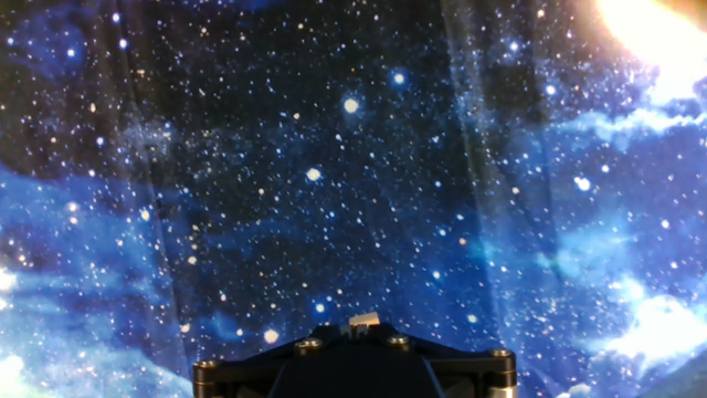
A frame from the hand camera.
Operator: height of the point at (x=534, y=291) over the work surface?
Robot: It's 0.00 m up.
